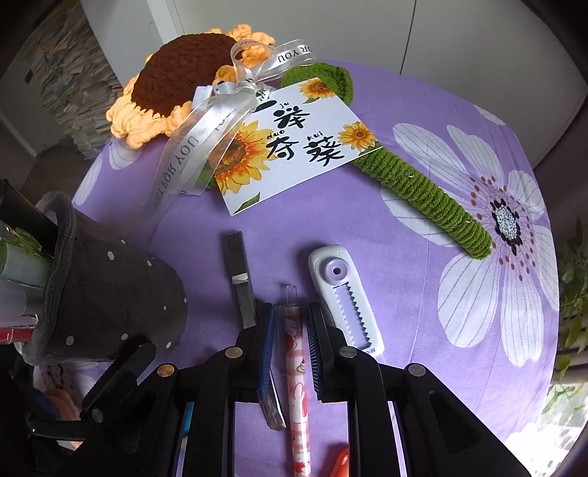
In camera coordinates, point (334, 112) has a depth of 14.2 centimeters.
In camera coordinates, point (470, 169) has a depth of 16.0 centimeters.
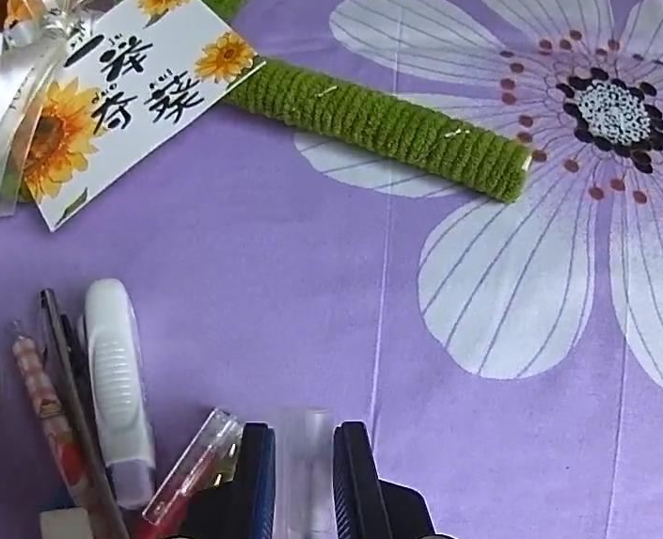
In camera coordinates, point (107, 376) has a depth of 17.4 centimeters.
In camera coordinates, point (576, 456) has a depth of 16.5 centimeters.
